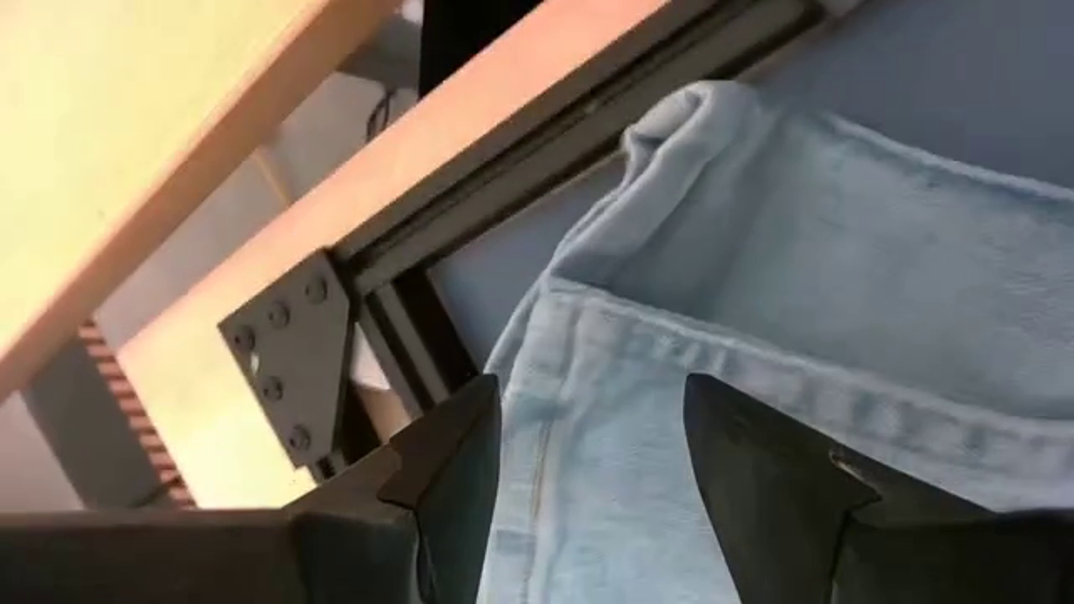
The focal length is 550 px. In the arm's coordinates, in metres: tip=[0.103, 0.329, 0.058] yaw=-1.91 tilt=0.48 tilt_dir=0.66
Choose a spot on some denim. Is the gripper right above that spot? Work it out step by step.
Denim: at (802, 260)
Where the gripper would land: (631, 370)
Offset right in the image ~ 0.039 m
Offset up in the image ~ 0.028 m
Image right, in the arm's axes = (cos(yaw), sin(yaw)) = (cos(-1.91), sin(-1.91)) = (-0.333, -0.943)
Image up, in the arm's axes = (-sin(yaw), cos(yaw)) = (0.943, -0.333)
Move = offset right * image right + offset up * image up = 0.039 * (-0.333, -0.943) + 0.028 * (0.943, -0.333) = (0.013, -0.046) m
Goal = tip + move = (0.103, 0.329) + (0.013, -0.046) = (0.116, 0.283) m
Length of the move = sqrt(0.013**2 + (-0.046)**2) = 0.048 m
Lined up (within 0.02 m)? 0.048 >= 0.02, so no
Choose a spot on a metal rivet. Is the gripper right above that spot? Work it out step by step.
Metal rivet: at (277, 311)
Where the gripper would land: (631, 370)
Offset right in the image ~ -0.113 m
Offset up in the image ~ 0.011 m
Image right, in the arm's axes = (cos(yaw), sin(yaw)) = (cos(-1.91), sin(-1.91)) = (-0.333, -0.943)
Image up, in the arm's axes = (-sin(yaw), cos(yaw)) = (0.943, -0.333)
Move = offset right * image right + offset up * image up = -0.113 * (-0.333, -0.943) + 0.011 * (0.943, -0.333) = (0.048, 0.103) m
Goal = tip + move = (0.103, 0.329) + (0.048, 0.103) = (0.151, 0.432) m
Length of the move = sqrt(0.048**2 + 0.103**2) = 0.114 m
Lined up (within 0.02 m)? 0.114 >= 0.02, so no
